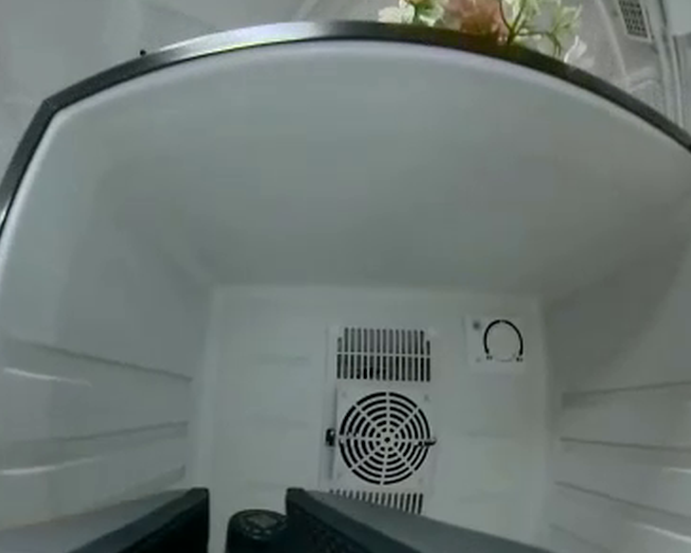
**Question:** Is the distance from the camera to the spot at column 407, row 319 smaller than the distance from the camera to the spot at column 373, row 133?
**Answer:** no

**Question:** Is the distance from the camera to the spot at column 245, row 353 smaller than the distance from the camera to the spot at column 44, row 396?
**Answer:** no

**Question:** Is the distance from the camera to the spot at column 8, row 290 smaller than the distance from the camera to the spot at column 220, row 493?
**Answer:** yes

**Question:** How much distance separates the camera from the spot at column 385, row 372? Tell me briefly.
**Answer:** About 26.0 cm from the camera.

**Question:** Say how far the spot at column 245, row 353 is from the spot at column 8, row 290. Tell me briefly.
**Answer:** Best guess: 21.0 cm.

